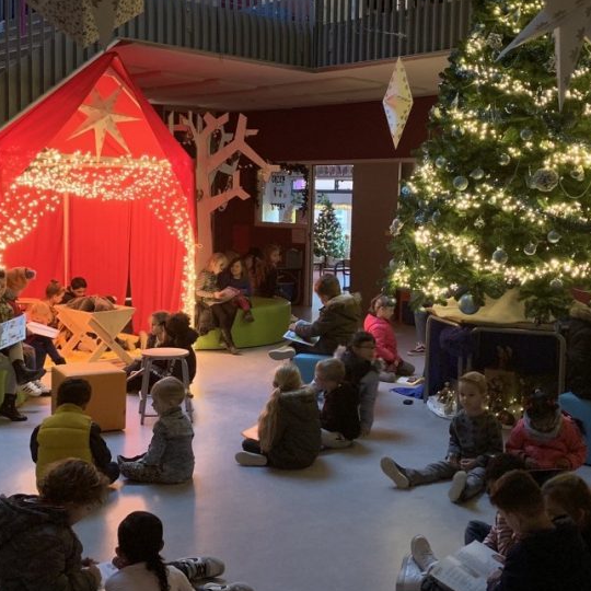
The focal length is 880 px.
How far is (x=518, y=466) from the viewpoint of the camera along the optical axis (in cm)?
497

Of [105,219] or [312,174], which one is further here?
[312,174]

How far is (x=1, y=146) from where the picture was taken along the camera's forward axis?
8.03 meters

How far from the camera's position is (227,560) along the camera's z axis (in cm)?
446

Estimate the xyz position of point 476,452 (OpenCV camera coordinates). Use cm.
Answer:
(119, 103, 580)

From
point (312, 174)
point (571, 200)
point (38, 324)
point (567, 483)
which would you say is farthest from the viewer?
point (312, 174)

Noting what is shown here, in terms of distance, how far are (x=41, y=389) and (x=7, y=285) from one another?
3.25 ft

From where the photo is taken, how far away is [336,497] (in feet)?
17.9

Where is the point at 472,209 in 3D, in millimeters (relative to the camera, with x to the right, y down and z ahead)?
(1478, -718, 7342)

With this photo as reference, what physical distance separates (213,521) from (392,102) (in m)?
4.69

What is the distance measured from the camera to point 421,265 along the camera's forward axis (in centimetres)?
778

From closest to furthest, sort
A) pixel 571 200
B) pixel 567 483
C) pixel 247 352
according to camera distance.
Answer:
1. pixel 567 483
2. pixel 571 200
3. pixel 247 352

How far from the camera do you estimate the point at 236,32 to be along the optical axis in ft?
31.8

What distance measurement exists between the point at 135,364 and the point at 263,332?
2.72 m

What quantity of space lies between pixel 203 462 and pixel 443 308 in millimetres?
2869

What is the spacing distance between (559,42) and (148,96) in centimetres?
946

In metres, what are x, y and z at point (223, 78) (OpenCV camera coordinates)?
(-0.92, -2.80, 11.37)

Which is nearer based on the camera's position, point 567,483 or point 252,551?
point 567,483

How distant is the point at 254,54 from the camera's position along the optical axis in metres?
9.84

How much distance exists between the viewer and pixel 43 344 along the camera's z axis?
8325mm

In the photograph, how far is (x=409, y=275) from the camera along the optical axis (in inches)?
309

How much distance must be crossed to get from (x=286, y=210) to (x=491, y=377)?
7.91 meters

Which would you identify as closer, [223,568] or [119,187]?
[223,568]
